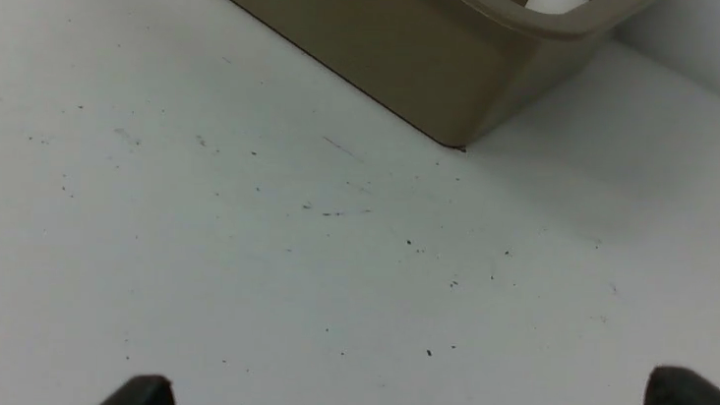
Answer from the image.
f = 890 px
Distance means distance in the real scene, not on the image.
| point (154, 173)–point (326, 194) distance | 7.1 centimetres. |
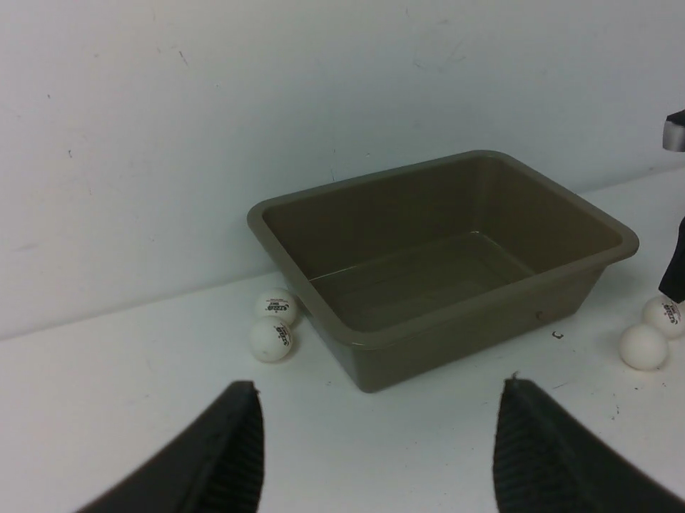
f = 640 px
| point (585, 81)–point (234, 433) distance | 73.8 centimetres. |
